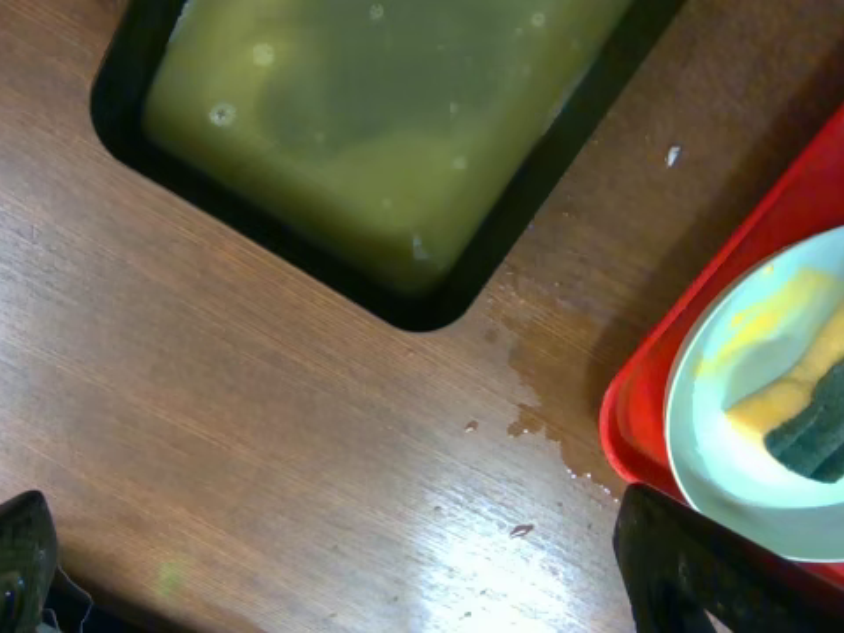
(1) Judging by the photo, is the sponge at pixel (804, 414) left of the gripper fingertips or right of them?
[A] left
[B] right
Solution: [B]
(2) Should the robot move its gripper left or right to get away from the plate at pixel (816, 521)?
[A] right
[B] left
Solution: [B]
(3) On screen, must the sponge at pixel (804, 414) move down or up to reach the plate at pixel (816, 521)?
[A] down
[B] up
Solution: [A]
